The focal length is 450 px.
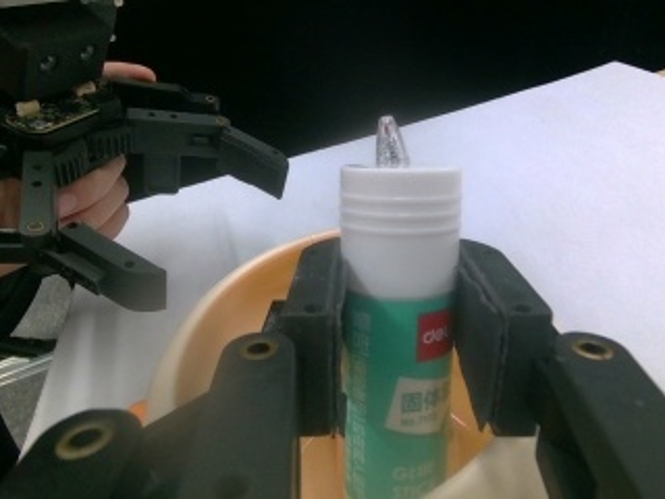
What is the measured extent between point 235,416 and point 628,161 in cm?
32.9

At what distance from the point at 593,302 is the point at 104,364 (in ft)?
0.854

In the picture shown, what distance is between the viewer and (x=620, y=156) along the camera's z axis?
30.1 centimetres

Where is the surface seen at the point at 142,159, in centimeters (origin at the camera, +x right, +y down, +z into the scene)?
(-9.8, -4.7, 23.9)

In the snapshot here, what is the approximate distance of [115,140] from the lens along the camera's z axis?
8.55 inches

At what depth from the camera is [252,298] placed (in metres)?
0.138

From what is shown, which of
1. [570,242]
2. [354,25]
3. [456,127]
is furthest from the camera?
[354,25]

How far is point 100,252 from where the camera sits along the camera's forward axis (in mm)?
159

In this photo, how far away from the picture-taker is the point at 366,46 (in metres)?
0.699

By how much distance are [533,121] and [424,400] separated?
1.117ft

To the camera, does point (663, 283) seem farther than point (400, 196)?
Yes

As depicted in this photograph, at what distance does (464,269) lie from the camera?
0.091 meters

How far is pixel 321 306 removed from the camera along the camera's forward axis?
74 mm

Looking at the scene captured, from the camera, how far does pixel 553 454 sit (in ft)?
0.208

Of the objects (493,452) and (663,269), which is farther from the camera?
(663,269)

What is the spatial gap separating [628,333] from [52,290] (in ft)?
5.780

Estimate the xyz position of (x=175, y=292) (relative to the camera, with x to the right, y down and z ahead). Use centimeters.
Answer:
(-10.1, 2.8, 29.8)
